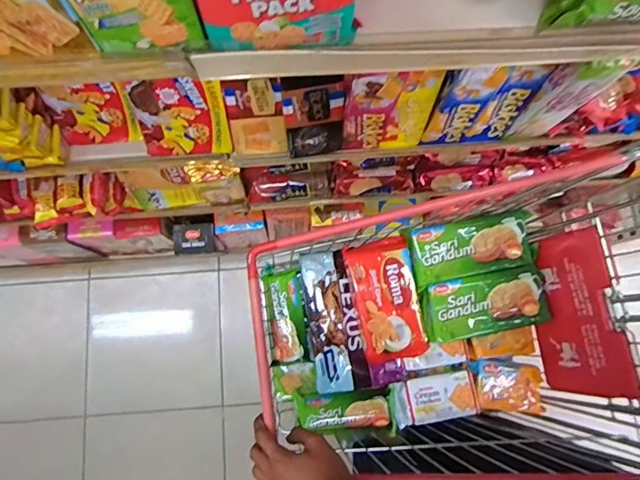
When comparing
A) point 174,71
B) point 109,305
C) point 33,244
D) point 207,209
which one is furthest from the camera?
point 109,305

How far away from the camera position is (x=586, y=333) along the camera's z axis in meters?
0.69

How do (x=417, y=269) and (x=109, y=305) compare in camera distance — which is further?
(x=109, y=305)

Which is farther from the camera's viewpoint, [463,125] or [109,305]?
[109,305]

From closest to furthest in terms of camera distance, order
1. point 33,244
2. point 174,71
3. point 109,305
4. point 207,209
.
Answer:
point 174,71, point 207,209, point 33,244, point 109,305

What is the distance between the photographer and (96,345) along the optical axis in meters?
1.49

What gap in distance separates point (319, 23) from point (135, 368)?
1.53 m

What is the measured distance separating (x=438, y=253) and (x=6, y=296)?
4.758 ft

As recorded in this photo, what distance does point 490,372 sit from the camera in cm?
78.3

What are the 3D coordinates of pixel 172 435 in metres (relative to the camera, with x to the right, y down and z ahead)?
(-0.576, 0.763, 1.690)

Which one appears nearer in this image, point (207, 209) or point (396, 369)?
point (396, 369)

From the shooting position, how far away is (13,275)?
4.481 feet

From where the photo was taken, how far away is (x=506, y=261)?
74.4cm

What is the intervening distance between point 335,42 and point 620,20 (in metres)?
0.27

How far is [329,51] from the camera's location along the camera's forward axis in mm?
433

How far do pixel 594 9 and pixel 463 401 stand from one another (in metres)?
0.60

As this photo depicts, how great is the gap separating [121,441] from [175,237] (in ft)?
2.94

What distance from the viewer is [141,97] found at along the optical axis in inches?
23.23

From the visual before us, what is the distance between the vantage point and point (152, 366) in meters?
1.67

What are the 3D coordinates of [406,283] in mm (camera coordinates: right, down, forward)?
(144, 74, 740)

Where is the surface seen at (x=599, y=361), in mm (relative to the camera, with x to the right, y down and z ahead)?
(426, 185, 684)

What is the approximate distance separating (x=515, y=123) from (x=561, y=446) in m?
0.46

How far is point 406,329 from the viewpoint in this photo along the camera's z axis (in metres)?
0.73
